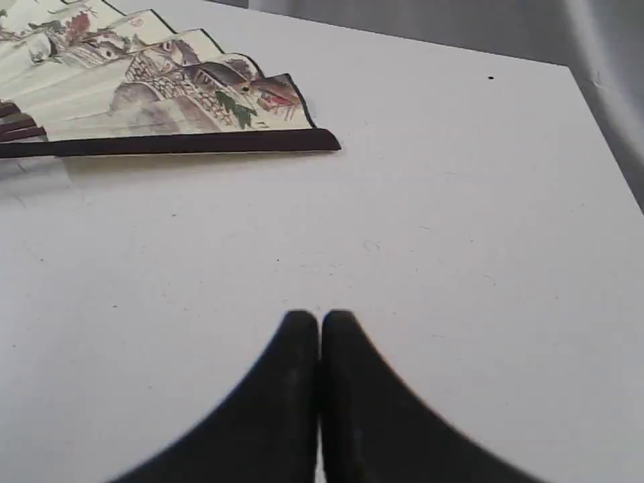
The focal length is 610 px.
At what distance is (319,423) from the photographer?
103 mm

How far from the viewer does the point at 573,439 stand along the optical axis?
308 mm

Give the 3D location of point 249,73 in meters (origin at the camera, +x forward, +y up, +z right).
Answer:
(0.509, 0.143, -0.062)

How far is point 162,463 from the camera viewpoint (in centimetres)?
6.5

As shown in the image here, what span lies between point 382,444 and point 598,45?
1.500 meters

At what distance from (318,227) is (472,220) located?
4.42 inches

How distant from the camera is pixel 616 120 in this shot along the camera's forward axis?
147.0cm

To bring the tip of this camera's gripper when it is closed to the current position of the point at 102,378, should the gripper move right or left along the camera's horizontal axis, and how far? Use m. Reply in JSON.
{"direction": "left", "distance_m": 0.103}

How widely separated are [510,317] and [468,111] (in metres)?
0.240

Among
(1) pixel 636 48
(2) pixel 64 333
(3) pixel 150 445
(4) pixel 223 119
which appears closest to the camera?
(3) pixel 150 445

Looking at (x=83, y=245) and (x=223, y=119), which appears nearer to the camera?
(x=83, y=245)

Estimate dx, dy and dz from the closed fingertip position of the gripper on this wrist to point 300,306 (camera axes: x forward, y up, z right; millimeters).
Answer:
(220, -13, -11)

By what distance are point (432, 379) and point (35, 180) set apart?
271 millimetres

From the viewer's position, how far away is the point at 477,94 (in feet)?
1.854

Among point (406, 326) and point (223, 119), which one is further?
point (223, 119)

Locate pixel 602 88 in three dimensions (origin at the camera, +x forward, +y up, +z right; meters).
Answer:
(1.421, 0.359, 0.658)

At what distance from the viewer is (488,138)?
50.8 cm

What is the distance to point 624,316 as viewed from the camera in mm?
377

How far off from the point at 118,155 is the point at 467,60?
0.377m

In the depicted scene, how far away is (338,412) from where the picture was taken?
81mm

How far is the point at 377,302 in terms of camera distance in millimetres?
353

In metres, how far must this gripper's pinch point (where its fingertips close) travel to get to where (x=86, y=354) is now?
0.212

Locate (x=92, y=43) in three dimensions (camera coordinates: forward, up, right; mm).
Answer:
(502, 166, -193)

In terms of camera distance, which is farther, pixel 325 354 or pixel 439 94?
pixel 439 94

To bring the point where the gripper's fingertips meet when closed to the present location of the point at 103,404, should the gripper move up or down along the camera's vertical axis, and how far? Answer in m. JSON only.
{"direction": "down", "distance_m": 0.051}

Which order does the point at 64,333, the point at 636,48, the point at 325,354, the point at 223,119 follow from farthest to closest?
the point at 636,48 → the point at 223,119 → the point at 64,333 → the point at 325,354

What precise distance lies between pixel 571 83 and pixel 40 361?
551 mm
